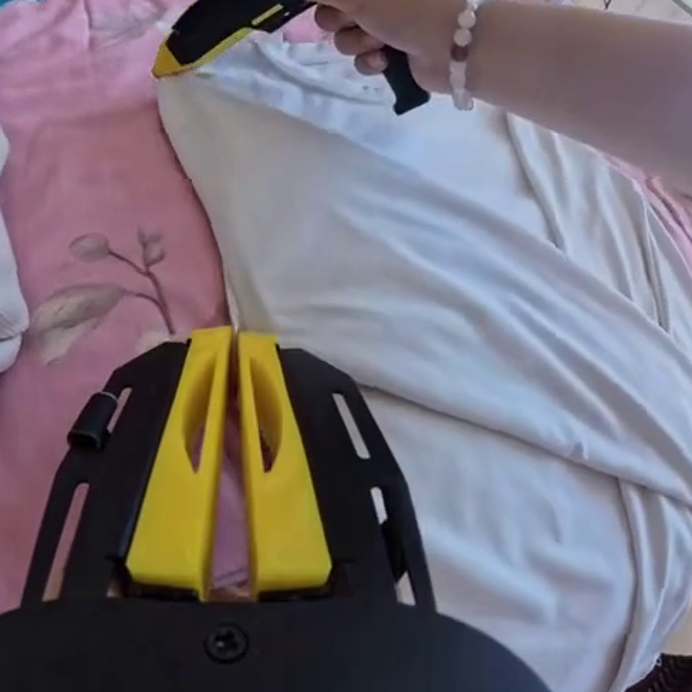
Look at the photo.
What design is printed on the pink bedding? It has a plant design with leaves on a thin stem.
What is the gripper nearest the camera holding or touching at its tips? Its tips are at the edge of a white cloth.
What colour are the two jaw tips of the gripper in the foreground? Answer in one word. Yellow
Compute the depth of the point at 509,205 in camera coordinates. 32.9 centimetres
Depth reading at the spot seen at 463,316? 24.8 centimetres
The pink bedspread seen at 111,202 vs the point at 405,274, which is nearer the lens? the pink bedspread seen at 111,202
